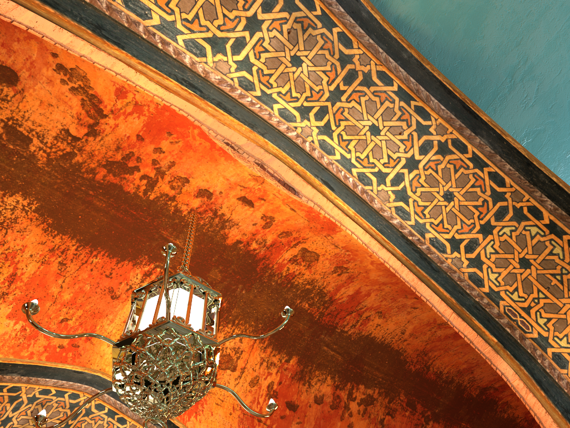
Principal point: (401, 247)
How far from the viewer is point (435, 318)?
203 inches

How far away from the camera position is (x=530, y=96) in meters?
3.66

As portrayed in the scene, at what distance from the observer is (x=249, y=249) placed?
4354 millimetres

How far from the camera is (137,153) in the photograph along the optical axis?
3681mm

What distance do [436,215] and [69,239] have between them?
2838 millimetres

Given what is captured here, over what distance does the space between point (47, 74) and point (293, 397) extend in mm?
3309

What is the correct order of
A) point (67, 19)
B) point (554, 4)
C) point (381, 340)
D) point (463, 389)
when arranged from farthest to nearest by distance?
point (463, 389) > point (381, 340) > point (554, 4) > point (67, 19)

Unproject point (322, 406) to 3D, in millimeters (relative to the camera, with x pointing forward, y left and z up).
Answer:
(4838, 755, -1615)

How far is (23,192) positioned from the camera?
350 centimetres

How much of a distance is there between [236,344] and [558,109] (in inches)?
136

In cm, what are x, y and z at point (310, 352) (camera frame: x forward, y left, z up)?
(487, 89, -107)

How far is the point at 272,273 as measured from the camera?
179 inches

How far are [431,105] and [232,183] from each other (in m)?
1.76

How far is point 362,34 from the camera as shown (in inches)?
120

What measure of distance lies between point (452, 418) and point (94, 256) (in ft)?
14.4

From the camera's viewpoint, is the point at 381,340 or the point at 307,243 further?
the point at 381,340

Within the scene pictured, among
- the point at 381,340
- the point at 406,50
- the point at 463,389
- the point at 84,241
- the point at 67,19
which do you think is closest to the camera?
the point at 67,19

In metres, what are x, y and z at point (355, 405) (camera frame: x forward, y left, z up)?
(5.13, 0.44, -1.70)

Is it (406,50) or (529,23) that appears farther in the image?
(529,23)

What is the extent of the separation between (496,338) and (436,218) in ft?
3.03

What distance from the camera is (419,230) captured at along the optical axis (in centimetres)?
334

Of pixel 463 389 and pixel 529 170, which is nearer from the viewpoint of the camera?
pixel 529 170

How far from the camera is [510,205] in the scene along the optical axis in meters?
3.24
